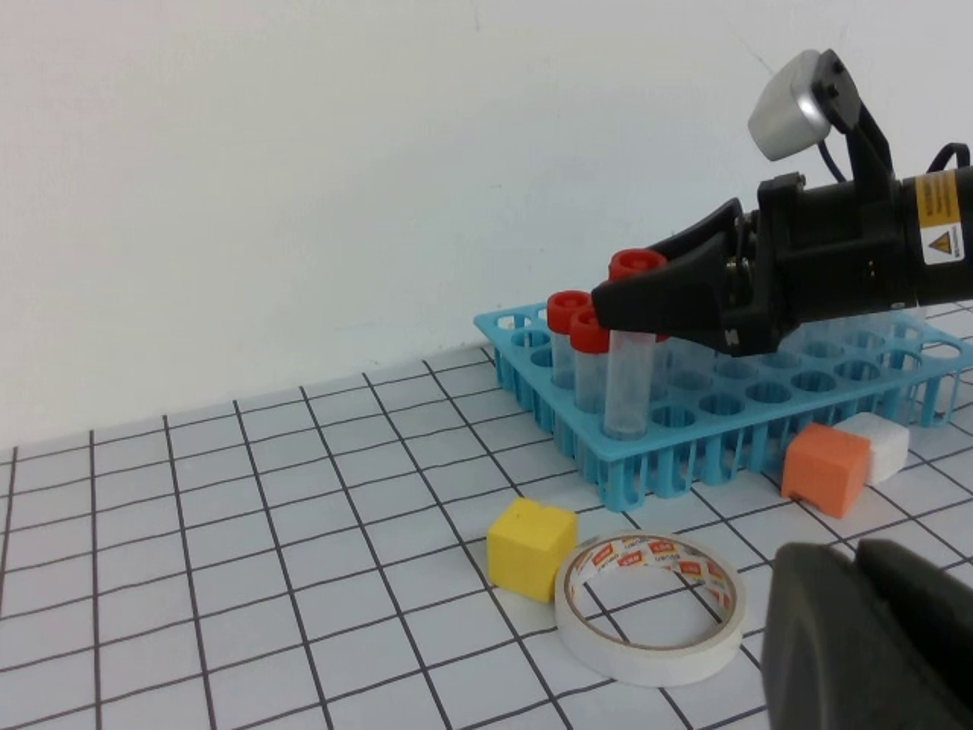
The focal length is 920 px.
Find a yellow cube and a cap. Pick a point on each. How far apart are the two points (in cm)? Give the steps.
Yellow cube: at (532, 539), depth ~ 46.2 cm
Cap: at (566, 303), depth ~ 55.7 cm
Gap across the image ~ 12.8 cm
Depth gap = 55.7 - 46.2 = 9.5 cm
Distance = sqrt(gap across the image**2 + depth gap**2) = sqrt(12.8**2 + 9.5**2) = 15.9 cm
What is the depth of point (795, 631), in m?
0.10
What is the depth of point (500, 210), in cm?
69.3
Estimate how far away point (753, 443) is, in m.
0.56
